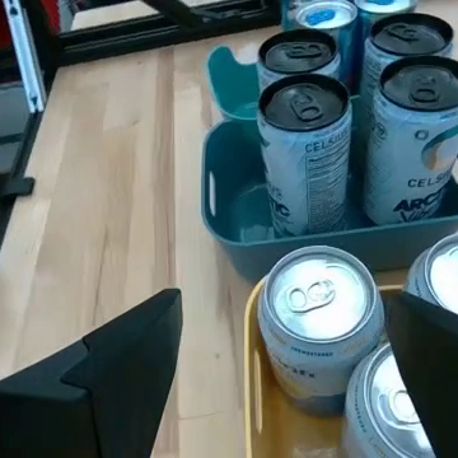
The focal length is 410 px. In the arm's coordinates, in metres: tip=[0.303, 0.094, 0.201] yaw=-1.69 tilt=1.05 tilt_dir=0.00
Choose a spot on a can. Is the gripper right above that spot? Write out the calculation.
Can: pixel (425, 93)
Spot straight below the gripper: (325, 456)
Offset right in the image ≈ 0.082 m
Offset up in the image ≈ 0.155 m
Image right, in the arm's axes = (cos(yaw), sin(yaw)) = (cos(-1.69), sin(-1.69)) = (-0.119, -0.993)
Image up, in the arm's axes = (-sin(yaw), cos(yaw)) = (0.993, -0.119)
Move = offset right × image right + offset up × image up = 0.082 × (-0.119, -0.993) + 0.155 × (0.993, -0.119) = (0.144, -0.100) m
Goal = tip + move = (0.303, 0.094) + (0.144, -0.100) = (0.447, -0.006) m
Distance to move = √(0.144² + (-0.100)²) = 0.175 m
Lined up (within 0.02 m)? 0.175 ≥ 0.02, so no
